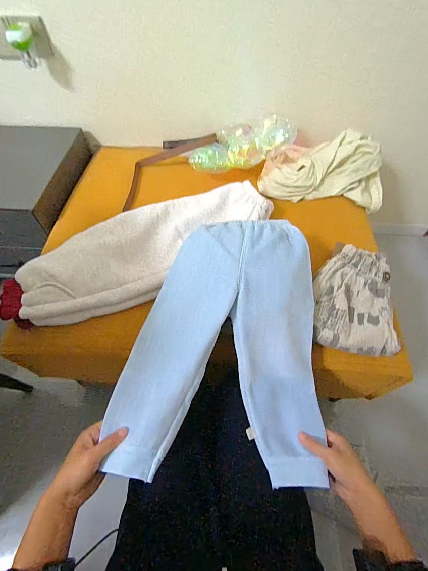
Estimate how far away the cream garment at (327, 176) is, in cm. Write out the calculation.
Endpoints: (257, 180), (382, 199)
True span ~ 35.1 cm
Span in pixels = sqrt((382 - 257)**2 + (199 - 180)**2) = 126 px
Focal length ~ 290 px
Depth = focal length * true span / span in pixels = 290 * 35.1 / 126 = 80.8 cm
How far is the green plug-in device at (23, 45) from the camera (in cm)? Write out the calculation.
Endpoints: (21, 22), (29, 68)
True span ~ 12.1 cm
Span in pixels = sqrt((29 - 21)**2 + (68 - 22)**2) = 47 px
Depth = focal length * true span / span in pixels = 290 * 12.1 / 47 = 74.7 cm
